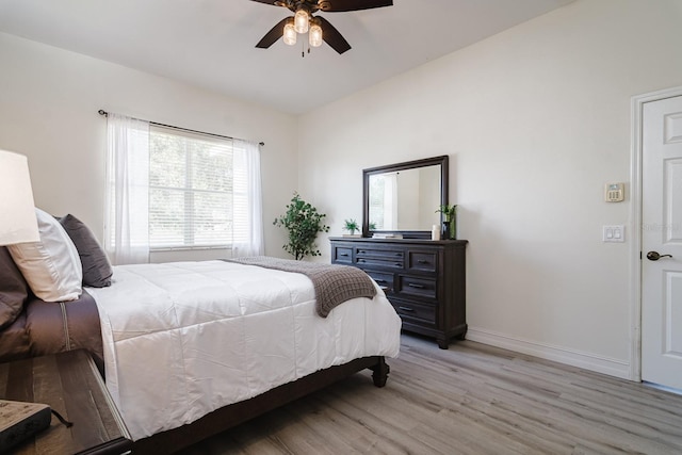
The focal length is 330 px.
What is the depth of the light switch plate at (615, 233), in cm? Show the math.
Endpoints: (602, 233), (625, 233)
Actual size ≈ 16.9 cm
Size in the image = 625 − 602 = 23 px
Distance = focal length × actual size / size in the image = 330 × 16.9 / 23 = 242.5 cm
